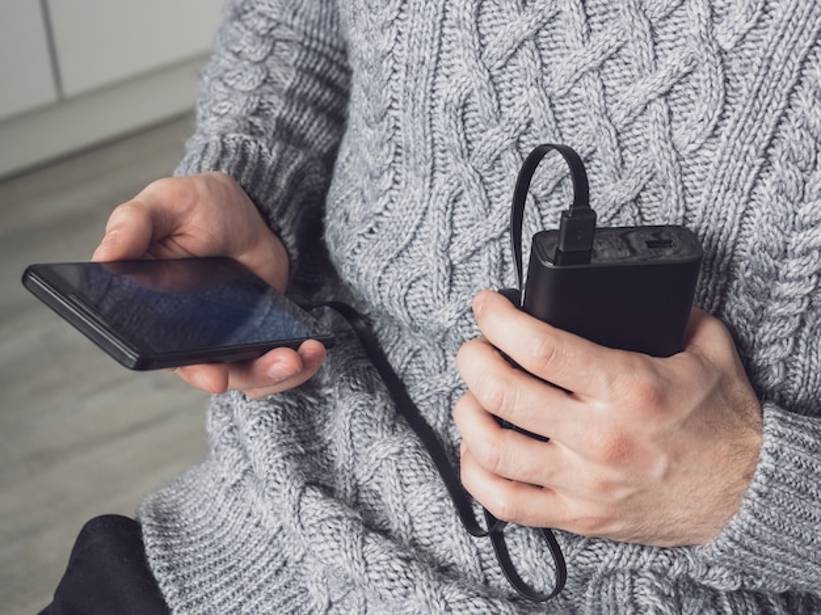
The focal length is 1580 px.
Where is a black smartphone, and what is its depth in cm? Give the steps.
Pixel: (172, 310)
Edges: (25, 286), (332, 336)
Size in the image = sqrt((332 - 25)^2 + (336 - 286)^2) = 311 px
Actual size: about 15.0 cm
Depth = focal length * actual size / size in the image = 1580 * 15.0 / 311 = 76.2 cm
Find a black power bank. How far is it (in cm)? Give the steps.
Pixel: (619, 287)
Edges: (525, 289), (694, 286)
Size in the image = sqrt((694 - 525)^2 + (289 - 286)^2) = 169 px
Actual size: about 7.2 cm
Depth = focal length * actual size / size in the image = 1580 * 7.2 / 169 = 67.3 cm
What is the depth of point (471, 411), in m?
0.710
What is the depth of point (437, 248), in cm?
76.7
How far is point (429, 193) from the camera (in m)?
0.770
